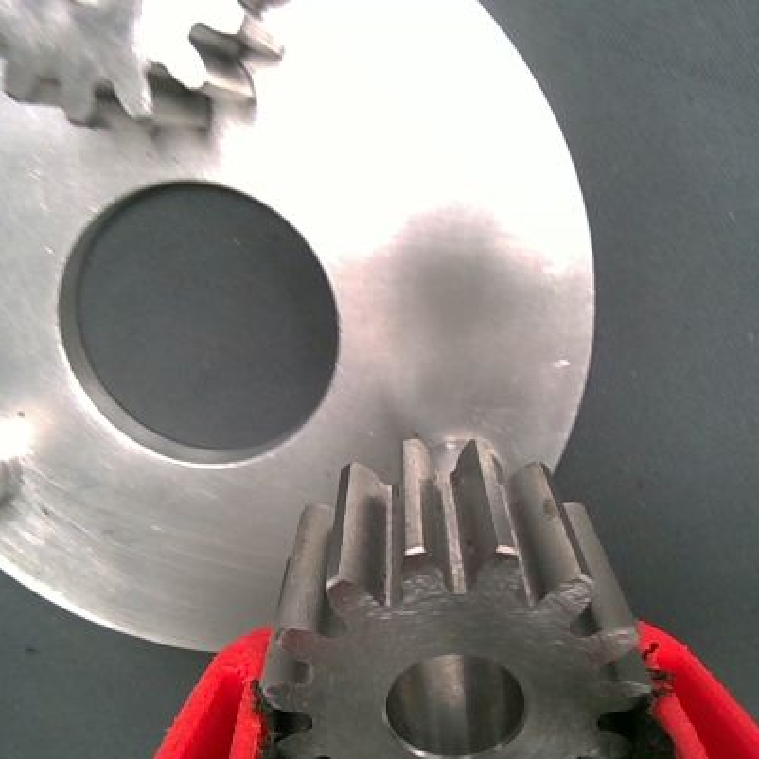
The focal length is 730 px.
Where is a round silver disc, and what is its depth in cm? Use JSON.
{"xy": [400, 137], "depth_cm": 11.3}
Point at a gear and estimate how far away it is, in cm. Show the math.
Pixel: (455, 652)
Edges: (289, 711), (611, 568)
Size in the image = sqrt((611 - 289)^2 + (711 - 568)^2) = 352 px
Real size: about 3.9 cm
Depth = focal length * real size / size in the image = 730 * 3.9 / 352 = 8.1 cm
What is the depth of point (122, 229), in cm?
12.7
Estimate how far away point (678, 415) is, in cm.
13.3
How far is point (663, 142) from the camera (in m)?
0.12
